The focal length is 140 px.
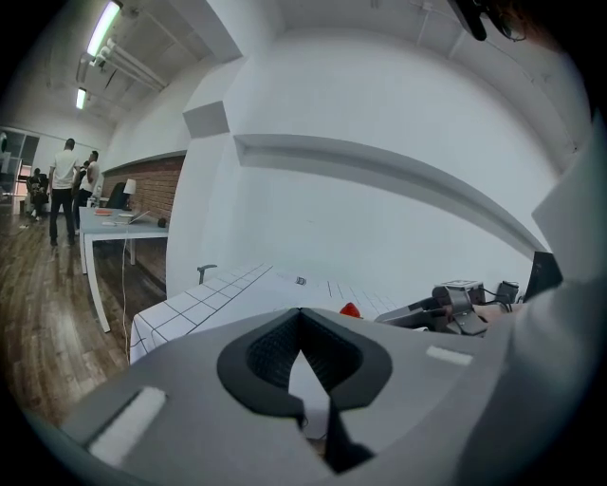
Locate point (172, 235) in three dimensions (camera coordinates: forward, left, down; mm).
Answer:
(796, 917, -42)

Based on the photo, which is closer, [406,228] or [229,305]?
[229,305]

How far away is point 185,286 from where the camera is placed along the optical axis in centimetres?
79.5

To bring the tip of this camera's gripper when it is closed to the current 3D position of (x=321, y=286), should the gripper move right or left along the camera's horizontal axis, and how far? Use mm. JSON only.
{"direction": "right", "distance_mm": 71}

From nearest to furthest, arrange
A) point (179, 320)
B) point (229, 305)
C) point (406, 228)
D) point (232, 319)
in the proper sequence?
point (179, 320), point (232, 319), point (229, 305), point (406, 228)

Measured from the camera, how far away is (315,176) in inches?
30.26

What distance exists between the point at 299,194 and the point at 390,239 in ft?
1.87

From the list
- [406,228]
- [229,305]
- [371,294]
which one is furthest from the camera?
[406,228]

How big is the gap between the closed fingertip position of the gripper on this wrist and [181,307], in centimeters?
31.5

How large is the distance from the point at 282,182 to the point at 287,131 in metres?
0.29

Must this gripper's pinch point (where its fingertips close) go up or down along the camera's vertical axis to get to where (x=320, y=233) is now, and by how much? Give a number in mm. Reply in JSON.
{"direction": "up", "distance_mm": 102}

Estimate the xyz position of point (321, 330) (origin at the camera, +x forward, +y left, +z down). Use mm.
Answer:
(80, -12, 55)

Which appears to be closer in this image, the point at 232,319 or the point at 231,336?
the point at 231,336

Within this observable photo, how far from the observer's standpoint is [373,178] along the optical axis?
28.01 inches

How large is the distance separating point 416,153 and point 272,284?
89.0 centimetres

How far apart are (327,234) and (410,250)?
481 millimetres

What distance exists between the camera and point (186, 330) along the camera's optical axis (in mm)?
189

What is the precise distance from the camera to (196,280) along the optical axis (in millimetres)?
764

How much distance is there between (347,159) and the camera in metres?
0.73

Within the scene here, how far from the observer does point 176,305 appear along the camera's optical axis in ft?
0.78

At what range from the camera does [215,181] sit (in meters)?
0.70

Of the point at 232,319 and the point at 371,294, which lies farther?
the point at 371,294

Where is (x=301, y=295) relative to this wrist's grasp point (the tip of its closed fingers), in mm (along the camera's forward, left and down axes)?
(366, 15, 133)

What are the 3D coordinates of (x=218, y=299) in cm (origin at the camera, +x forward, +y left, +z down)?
(32.2, 21.7, 14.8)

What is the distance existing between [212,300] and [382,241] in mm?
793

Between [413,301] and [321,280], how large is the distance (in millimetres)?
600

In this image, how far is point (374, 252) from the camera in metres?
0.73
